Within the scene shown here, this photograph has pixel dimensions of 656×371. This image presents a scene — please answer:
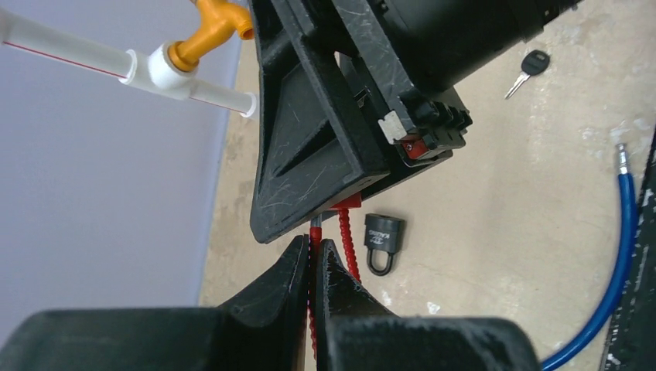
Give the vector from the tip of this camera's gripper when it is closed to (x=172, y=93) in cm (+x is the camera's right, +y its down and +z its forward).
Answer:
(-15.9, -12.3, 19.6)

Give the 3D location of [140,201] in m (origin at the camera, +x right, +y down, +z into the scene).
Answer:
(-0.387, 0.026, 0.663)

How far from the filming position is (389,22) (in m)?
0.108

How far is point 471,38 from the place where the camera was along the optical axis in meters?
0.109

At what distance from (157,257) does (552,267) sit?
0.714 m

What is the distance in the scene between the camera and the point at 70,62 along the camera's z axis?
0.274 meters

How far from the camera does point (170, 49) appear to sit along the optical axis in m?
0.306

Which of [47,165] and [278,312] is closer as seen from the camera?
[278,312]

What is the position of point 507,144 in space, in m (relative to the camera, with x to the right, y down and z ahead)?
(0.216, -0.054, 0.411)

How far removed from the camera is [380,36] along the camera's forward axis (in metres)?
0.102

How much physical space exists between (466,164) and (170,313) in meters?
0.450

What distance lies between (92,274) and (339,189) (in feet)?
2.273

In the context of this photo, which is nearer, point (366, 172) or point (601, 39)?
point (366, 172)

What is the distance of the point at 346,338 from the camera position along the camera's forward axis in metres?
0.032

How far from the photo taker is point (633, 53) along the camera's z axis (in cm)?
34.6

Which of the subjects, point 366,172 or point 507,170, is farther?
point 507,170

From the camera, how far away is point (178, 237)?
740 mm

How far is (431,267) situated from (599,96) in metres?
0.279

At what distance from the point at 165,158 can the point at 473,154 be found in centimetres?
59.0

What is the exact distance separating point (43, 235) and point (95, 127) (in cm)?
20.0

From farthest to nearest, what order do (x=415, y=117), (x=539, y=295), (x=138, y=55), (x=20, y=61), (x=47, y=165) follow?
(x=47, y=165)
(x=20, y=61)
(x=539, y=295)
(x=138, y=55)
(x=415, y=117)

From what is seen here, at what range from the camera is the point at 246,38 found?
0.913 feet

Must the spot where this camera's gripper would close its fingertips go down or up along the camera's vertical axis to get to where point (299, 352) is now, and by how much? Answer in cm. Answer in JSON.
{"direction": "down", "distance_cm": 1.8}

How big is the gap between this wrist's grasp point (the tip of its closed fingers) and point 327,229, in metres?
0.418

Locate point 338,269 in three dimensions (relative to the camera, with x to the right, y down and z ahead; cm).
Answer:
(0.2, 2.4, 10.0)

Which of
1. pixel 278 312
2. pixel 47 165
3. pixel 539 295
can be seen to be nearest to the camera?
pixel 278 312

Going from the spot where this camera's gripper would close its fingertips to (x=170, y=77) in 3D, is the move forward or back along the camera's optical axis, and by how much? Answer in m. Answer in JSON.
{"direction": "forward", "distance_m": 0.170}
